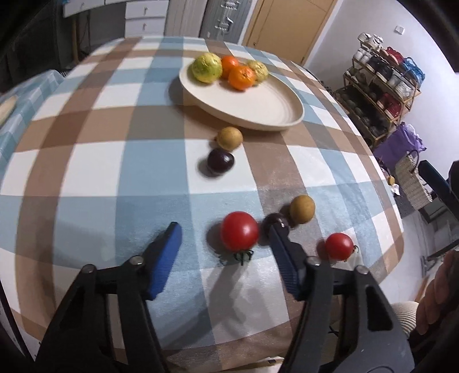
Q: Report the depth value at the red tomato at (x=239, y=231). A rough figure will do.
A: About 13 cm
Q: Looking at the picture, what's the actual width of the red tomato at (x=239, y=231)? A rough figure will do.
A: About 3 cm
